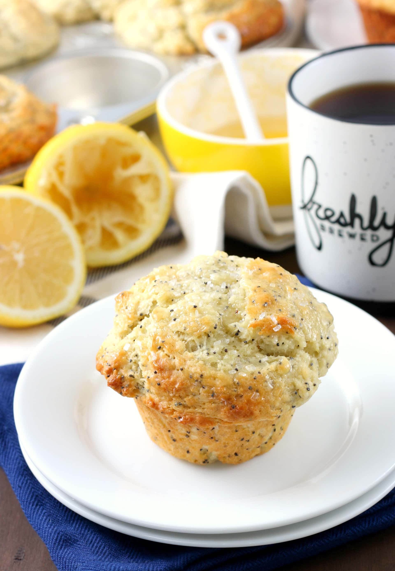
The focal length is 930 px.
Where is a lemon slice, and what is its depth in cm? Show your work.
Location: (105, 188)
Edge pixels: (56, 135), (154, 239)
Size in the image = sqrt((154 - 56)^2 + (239 - 135)^2) = 143 px
Physical size ≈ 7.5 cm
Depth = focal length * physical size / size in the image = 930 * 7.5 / 143 = 48.8 cm
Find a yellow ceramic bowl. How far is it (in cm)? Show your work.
Location: (218, 111)
Edge pixels: (164, 145), (317, 52)
Size in the image = sqrt((317 - 164)^2 + (145 - 52)^2) = 179 px
Physical size ≈ 9.9 cm
Depth = focal length * physical size / size in the image = 930 * 9.9 / 179 = 51.4 cm
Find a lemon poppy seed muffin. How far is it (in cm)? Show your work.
Location: (218, 354)
Edge pixels: (101, 373), (334, 335)
Size in the image = sqrt((334 - 101)^2 + (373 - 335)^2) = 236 px
Physical size ≈ 9.2 cm
Depth = focal length * physical size / size in the image = 930 * 9.2 / 236 = 36.3 cm
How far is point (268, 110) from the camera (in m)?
0.540
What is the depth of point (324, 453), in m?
0.367
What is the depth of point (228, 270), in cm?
38.2
